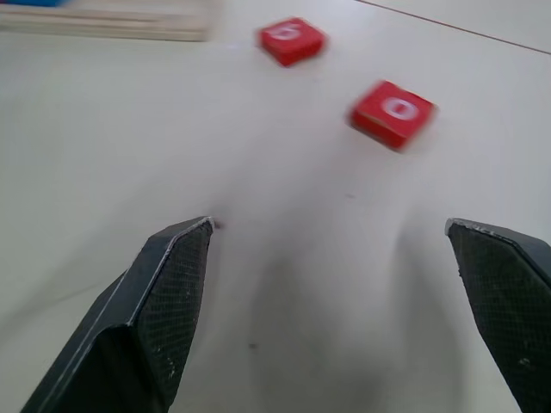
Prompt: How far does the camera sit from point (153, 15) (inches)? A rough figure will do. Answer in a sentence.
Response: The estimated depth of point (153, 15) from the camera is 8 inches.

Prompt: I want the depth gap: how far behind point (314, 376) is point (409, 248) (inches)? A rough figure will do. Answer in a sentence.
Response: Seen from the camera, point (409, 248) lies further off than point (314, 376) by about 1 inch.

Prompt: Can you tell how far point (280, 54) is from the camera (inches)? A rough figure will do. Answer in a sentence.
Response: The distance from the camera to point (280, 54) is 7 inches.

Prompt: Point (227, 241) and point (314, 376): distance (inches)? A rough figure will do. Answer in a sentence.
Response: From point (227, 241) to point (314, 376) it is 2 inches.

